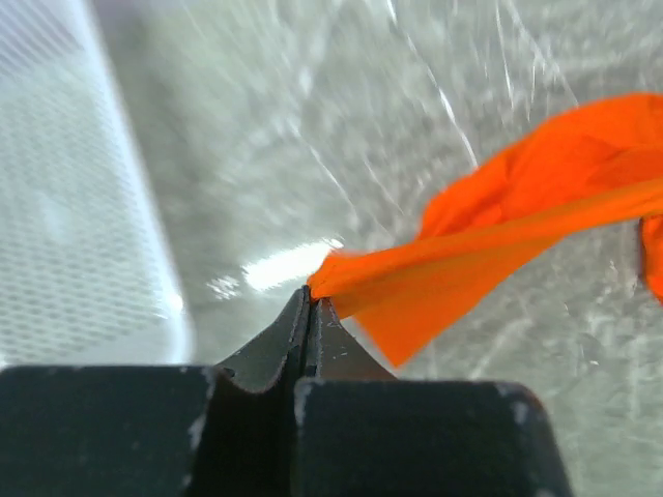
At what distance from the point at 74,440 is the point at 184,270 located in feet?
1.205

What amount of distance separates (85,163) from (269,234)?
0.187m

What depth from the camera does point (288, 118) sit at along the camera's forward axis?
38.2 centimetres

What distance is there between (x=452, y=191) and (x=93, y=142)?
33.8 cm

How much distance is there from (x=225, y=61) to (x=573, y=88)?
329mm

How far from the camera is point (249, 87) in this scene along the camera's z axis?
0.384 metres

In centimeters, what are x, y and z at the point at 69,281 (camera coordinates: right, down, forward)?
(-24.3, 2.8, 37.5)

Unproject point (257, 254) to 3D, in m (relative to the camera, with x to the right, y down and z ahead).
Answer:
(-0.067, 0.003, 0.377)

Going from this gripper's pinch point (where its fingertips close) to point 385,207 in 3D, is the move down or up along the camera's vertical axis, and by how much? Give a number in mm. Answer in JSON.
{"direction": "up", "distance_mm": 58}

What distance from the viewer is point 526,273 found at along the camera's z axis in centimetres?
36.9

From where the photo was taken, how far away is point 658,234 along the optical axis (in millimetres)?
351

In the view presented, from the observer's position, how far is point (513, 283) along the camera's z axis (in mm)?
369

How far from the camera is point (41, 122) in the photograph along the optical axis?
381 millimetres

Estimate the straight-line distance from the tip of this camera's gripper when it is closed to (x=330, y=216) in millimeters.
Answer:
233

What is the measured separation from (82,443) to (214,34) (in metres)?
0.431

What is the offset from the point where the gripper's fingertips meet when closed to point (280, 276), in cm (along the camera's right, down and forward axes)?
(-4.0, 0.6, 22.7)

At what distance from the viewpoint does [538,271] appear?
0.369 metres

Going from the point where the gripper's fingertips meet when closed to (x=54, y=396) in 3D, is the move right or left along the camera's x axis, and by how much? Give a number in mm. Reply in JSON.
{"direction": "left", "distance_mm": 16}

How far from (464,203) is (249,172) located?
199mm

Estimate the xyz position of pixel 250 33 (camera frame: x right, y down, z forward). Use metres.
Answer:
(-0.077, -0.209, 0.387)

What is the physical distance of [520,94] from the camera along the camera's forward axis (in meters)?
0.376

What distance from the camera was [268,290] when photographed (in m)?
0.376
